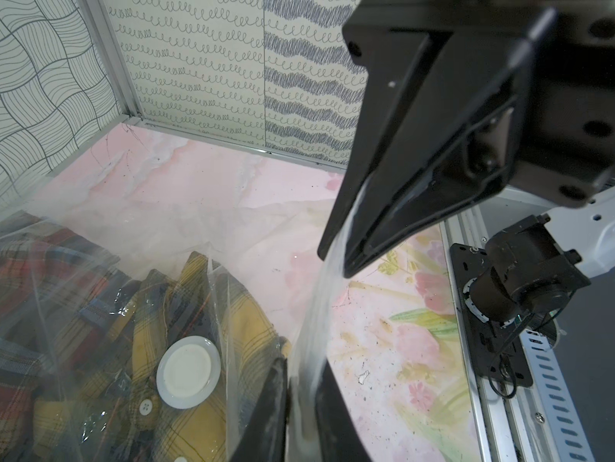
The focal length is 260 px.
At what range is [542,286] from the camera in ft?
0.931

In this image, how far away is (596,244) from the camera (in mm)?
253

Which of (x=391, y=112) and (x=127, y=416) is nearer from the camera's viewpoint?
(x=391, y=112)

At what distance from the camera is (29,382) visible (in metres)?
0.231

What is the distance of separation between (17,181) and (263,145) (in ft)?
1.494

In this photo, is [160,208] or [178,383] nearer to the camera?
[178,383]

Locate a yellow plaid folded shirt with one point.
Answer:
(251, 320)

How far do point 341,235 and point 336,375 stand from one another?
28.6cm

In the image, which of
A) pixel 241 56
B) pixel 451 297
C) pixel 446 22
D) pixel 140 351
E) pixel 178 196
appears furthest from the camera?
pixel 241 56

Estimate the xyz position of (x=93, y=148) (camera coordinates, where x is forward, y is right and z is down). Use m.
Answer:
(0.499, -0.426, -0.155)

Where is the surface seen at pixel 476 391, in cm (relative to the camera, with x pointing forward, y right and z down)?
(33.4, 21.2, 18.8)

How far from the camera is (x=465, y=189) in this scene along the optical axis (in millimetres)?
102

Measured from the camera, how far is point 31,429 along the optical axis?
0.220 meters

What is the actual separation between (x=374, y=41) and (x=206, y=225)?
0.389m

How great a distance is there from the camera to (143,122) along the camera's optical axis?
0.595m

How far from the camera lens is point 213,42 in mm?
490

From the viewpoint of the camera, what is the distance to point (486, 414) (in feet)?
1.063

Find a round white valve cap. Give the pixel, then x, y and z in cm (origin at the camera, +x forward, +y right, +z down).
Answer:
[188,374], at (23.1, -10.6, 11.9)

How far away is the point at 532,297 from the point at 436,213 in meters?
0.277
